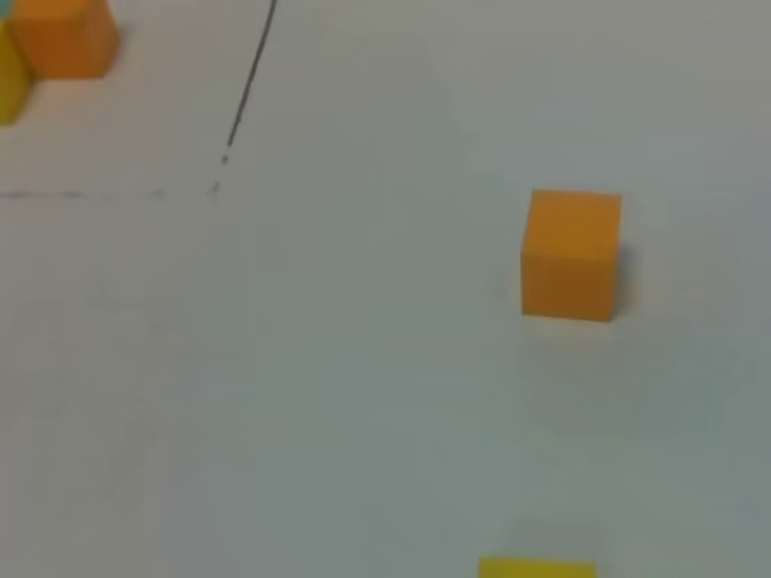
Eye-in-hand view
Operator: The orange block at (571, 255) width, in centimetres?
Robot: 3 centimetres.
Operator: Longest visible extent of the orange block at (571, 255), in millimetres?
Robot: 46 millimetres.
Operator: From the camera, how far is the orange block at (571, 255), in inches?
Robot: 15 inches.
